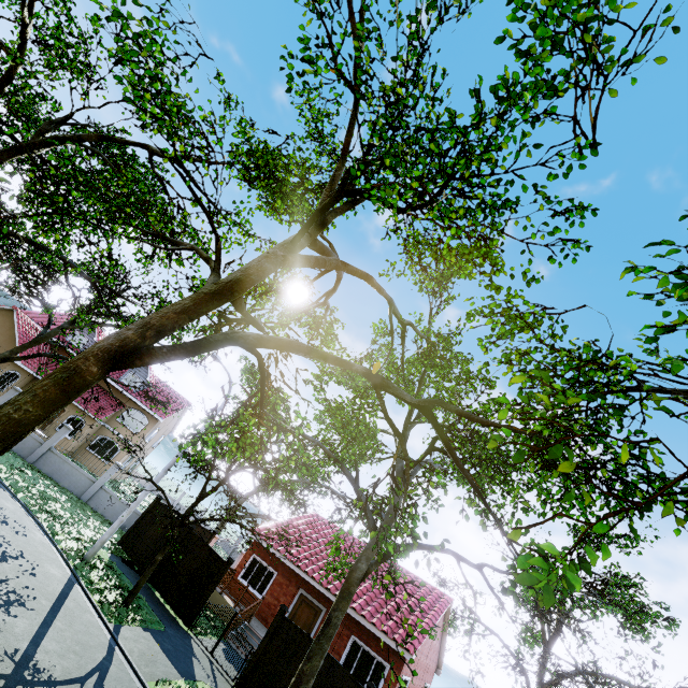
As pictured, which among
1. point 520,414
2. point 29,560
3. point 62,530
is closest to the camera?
point 520,414

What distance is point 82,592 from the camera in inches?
427

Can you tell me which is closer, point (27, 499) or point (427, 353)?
point (427, 353)

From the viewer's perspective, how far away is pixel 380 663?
49.3 ft

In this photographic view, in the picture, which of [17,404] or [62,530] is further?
[62,530]

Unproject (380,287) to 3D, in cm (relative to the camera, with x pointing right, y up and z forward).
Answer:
(97, 153, 931)

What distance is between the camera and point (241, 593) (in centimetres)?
1684

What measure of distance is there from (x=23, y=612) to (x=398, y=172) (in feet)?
41.4

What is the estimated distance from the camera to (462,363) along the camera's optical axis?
1304cm

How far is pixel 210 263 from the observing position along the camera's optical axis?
8.28 m

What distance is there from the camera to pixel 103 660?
8547mm

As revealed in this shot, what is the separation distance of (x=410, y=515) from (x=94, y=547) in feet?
43.8

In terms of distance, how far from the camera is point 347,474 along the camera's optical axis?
13.6 metres

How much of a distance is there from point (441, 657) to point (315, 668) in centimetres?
1749

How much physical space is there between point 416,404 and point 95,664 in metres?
10.0

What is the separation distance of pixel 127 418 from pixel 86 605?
2358 cm

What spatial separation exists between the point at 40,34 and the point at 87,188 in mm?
3654

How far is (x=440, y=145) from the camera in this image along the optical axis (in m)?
5.35

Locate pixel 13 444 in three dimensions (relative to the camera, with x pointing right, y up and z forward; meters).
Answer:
(-4.13, -1.25, 4.29)

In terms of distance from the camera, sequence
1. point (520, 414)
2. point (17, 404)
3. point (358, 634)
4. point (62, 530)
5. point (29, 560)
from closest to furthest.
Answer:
point (17, 404) < point (520, 414) < point (29, 560) < point (62, 530) < point (358, 634)

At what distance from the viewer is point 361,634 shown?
52.2 feet

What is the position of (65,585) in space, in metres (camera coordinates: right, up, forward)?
(-8.52, -7.37, 10.51)

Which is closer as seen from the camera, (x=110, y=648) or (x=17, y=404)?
(x=17, y=404)
